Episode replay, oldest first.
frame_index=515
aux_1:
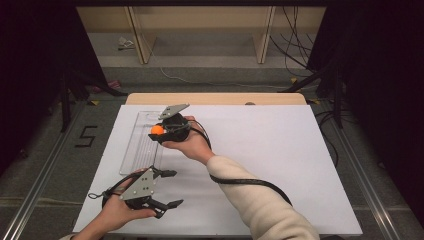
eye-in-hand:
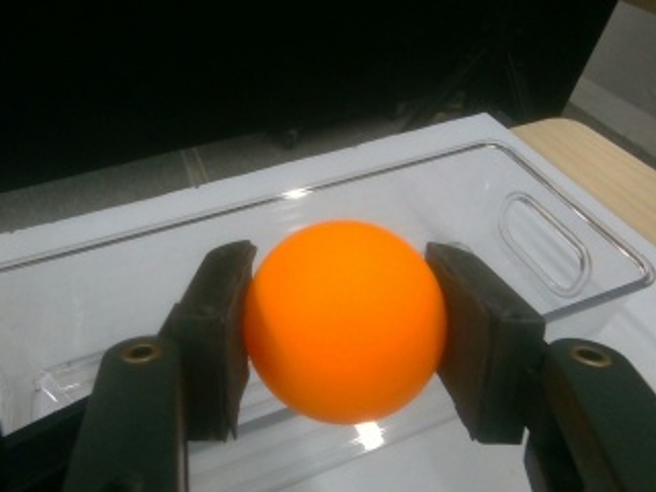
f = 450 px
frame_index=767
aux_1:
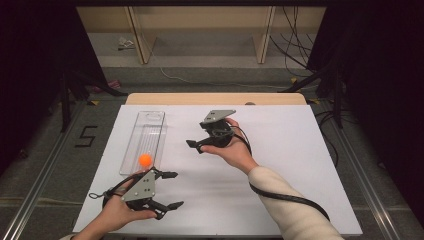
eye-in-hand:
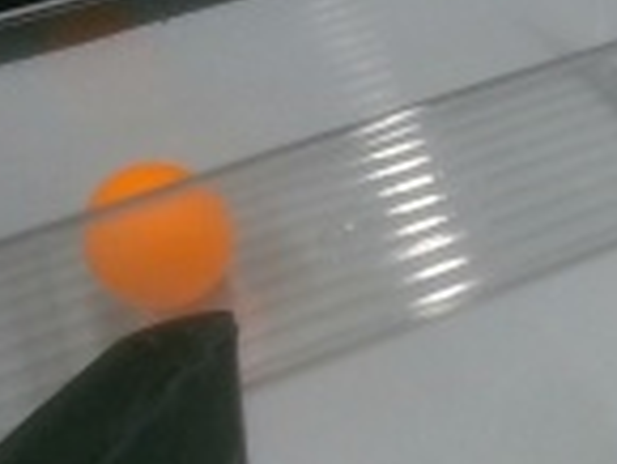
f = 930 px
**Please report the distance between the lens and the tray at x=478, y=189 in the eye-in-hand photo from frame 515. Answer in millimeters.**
246 mm

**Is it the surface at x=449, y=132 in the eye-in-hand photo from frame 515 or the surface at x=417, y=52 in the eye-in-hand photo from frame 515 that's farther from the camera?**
the surface at x=417, y=52 in the eye-in-hand photo from frame 515

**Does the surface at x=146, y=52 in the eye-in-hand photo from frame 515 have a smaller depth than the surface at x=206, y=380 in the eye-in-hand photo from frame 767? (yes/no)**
no

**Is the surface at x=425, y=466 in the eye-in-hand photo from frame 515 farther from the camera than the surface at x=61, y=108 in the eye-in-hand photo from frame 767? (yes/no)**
no

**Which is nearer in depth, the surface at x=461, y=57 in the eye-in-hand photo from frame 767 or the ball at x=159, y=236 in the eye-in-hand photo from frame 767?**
the ball at x=159, y=236 in the eye-in-hand photo from frame 767

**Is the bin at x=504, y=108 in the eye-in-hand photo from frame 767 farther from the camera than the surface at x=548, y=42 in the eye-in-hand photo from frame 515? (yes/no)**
no

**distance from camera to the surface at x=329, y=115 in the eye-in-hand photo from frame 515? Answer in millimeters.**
1314 mm

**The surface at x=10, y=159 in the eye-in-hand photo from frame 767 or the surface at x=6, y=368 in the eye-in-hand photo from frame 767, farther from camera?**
the surface at x=10, y=159 in the eye-in-hand photo from frame 767

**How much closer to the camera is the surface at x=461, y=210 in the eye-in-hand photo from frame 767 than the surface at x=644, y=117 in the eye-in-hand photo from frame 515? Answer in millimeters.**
1471 mm

